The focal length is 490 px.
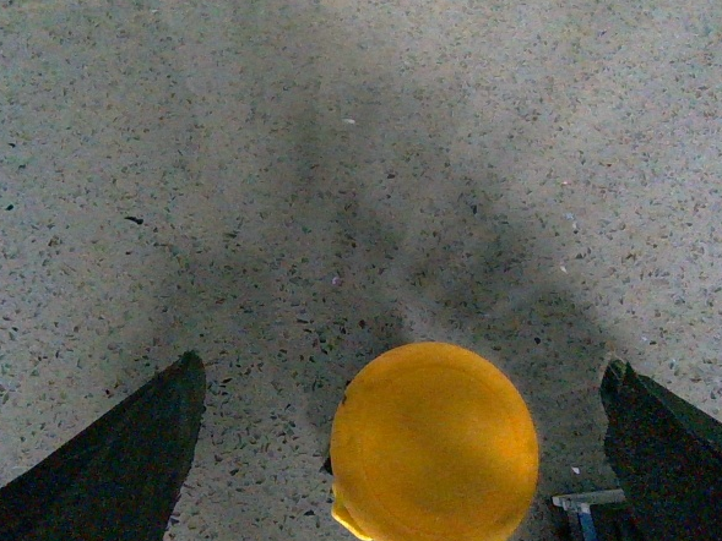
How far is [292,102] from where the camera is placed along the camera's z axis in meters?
0.198

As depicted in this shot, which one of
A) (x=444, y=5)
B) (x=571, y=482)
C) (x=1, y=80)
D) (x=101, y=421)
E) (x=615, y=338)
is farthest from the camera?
(x=444, y=5)

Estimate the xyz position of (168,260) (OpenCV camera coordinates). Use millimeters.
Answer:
(-66, -4, 165)

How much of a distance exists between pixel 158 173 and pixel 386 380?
130mm

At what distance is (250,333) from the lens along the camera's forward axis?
0.158m

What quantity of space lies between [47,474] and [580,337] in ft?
0.509

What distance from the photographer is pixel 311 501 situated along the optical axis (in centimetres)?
13.9

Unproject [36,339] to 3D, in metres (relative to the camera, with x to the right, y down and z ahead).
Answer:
(-0.101, 0.022, 0.150)

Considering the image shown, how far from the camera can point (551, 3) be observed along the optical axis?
0.242 metres

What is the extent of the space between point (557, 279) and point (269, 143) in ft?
0.390

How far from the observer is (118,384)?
0.483 ft

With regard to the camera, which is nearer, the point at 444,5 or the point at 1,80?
the point at 1,80

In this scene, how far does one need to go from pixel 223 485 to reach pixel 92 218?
0.101 meters

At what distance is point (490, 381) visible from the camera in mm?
96

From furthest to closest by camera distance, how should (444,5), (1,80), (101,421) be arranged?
1. (444,5)
2. (1,80)
3. (101,421)

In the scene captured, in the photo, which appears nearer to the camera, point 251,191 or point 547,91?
point 251,191

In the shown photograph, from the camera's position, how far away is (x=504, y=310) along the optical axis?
0.169m

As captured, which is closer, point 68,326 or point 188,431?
point 188,431

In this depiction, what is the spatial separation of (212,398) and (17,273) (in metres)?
0.078

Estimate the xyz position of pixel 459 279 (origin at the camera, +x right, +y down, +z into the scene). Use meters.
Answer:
(0.034, 0.003, 0.172)

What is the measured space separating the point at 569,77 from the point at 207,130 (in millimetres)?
160

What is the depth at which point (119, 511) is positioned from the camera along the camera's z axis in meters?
0.072

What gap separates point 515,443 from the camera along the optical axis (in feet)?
0.294
